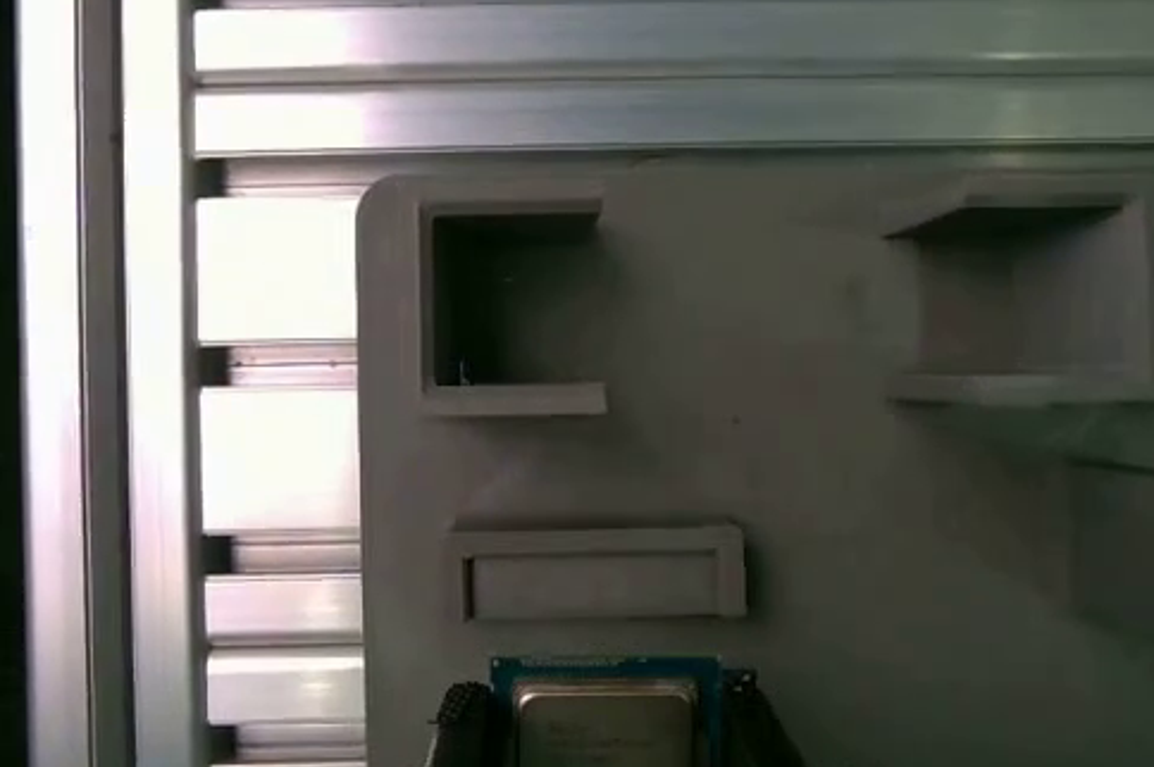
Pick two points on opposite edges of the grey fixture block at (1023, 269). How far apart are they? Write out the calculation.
Actual size ~ 3.8 cm
Endpoints: (1021, 178), (1028, 404)
Size in the image = sqrt((1028 - 1021)**2 + (404 - 178)**2) = 226 px
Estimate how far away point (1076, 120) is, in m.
0.202
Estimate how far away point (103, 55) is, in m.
0.201
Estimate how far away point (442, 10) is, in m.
0.201
